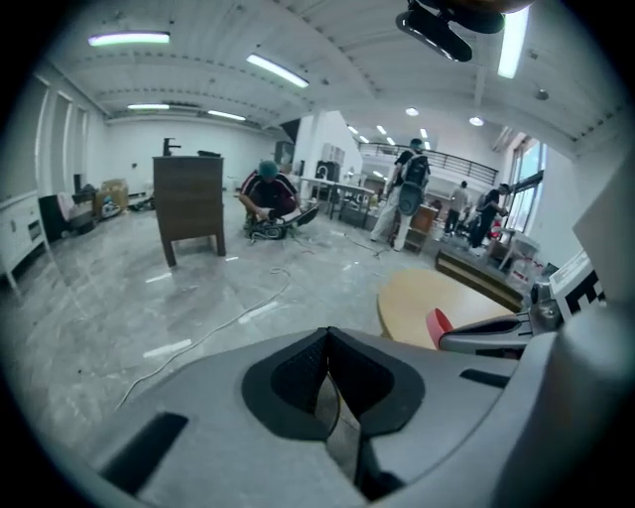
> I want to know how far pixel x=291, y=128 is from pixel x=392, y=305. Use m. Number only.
6.06
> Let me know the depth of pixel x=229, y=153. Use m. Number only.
4.29
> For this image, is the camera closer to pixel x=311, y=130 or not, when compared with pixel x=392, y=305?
No
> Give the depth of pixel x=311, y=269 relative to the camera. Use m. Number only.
1.22
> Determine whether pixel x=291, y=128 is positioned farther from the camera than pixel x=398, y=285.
Yes
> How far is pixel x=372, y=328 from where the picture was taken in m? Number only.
0.77
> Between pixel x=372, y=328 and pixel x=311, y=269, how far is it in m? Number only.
0.65
